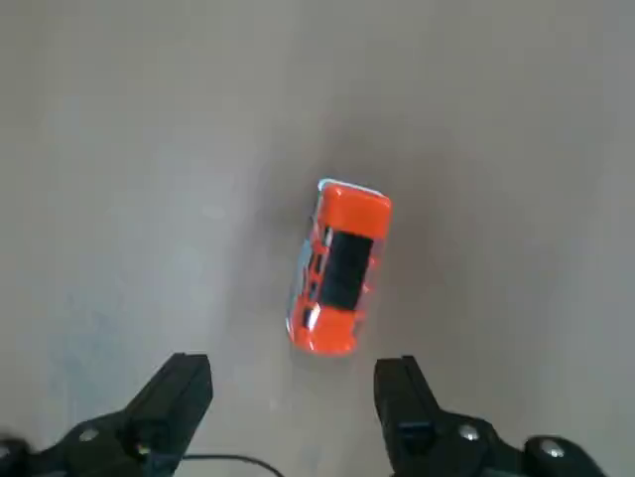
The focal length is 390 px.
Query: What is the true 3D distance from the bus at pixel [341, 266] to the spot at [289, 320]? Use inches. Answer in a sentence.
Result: The estimated distance from the spot at [289, 320] to the bus at pixel [341, 266] is 2.9 inches.
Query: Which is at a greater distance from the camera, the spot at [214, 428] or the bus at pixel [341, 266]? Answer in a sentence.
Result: Of the spot at [214, 428] and the bus at pixel [341, 266], the one sitting further away is the spot at [214, 428].
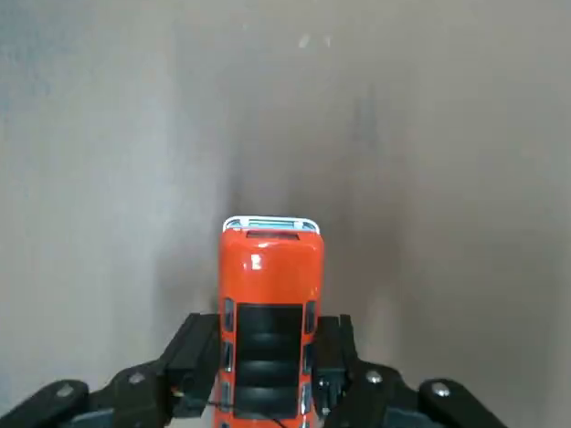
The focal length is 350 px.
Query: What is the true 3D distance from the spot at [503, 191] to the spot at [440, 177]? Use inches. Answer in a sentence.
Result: The estimated distance from the spot at [440, 177] to the spot at [503, 191] is 1.6 inches.
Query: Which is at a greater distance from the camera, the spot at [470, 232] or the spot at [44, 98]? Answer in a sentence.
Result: Of the spot at [470, 232] and the spot at [44, 98], the one sitting further away is the spot at [470, 232].
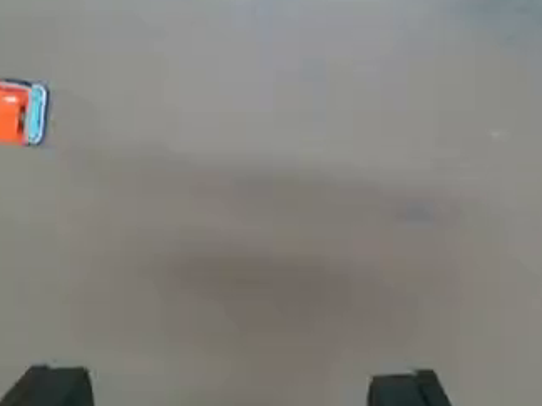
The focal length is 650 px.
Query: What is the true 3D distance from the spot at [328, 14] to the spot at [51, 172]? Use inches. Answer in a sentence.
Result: The estimated distance from the spot at [51, 172] to the spot at [328, 14] is 11.1 inches.
